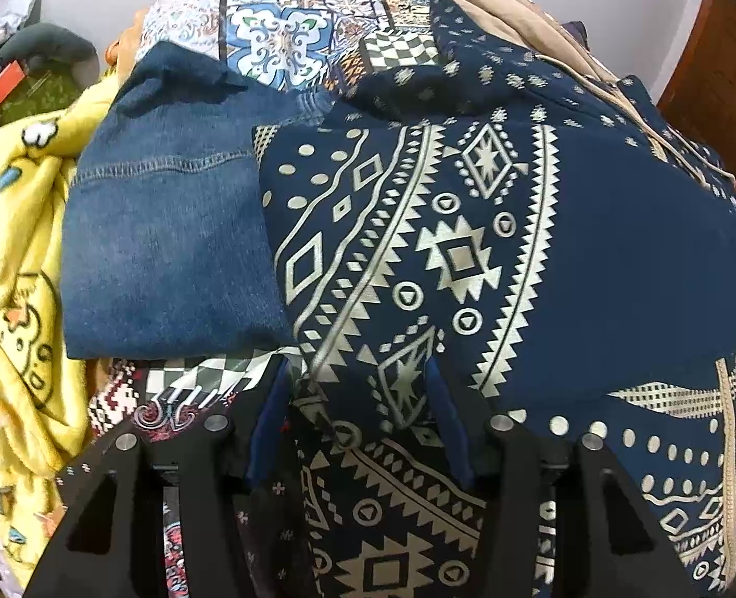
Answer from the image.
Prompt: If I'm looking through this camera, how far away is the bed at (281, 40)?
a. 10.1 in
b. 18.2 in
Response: a

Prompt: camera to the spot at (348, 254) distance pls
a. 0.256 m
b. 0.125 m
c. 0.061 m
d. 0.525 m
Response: b

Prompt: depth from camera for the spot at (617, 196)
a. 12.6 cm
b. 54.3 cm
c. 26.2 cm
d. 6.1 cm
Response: a

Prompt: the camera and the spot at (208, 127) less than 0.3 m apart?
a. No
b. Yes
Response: b

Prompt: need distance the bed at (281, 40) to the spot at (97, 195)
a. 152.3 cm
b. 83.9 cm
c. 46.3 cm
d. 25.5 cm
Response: d

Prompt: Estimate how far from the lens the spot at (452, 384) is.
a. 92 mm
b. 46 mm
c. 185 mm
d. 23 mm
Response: a

